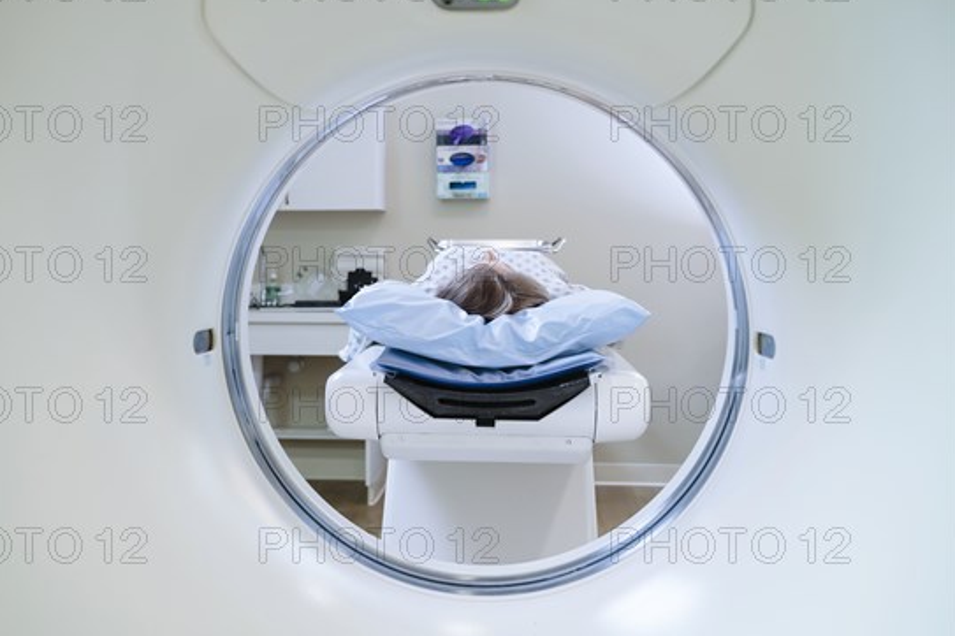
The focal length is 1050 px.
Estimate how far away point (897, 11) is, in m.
1.492
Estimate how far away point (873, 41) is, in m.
1.494
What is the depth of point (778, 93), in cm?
150.3
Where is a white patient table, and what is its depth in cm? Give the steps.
Pixel: (488, 459)
Endpoints: (336, 434), (642, 431)
Size in pixels = √((642 - 336)² + (434 - 431)²) = 306 px
Actual size ≈ 64.7 cm
Depth = focal length × actual size / size in pixels = 1050 × 64.7 / 306 = 222.0 cm
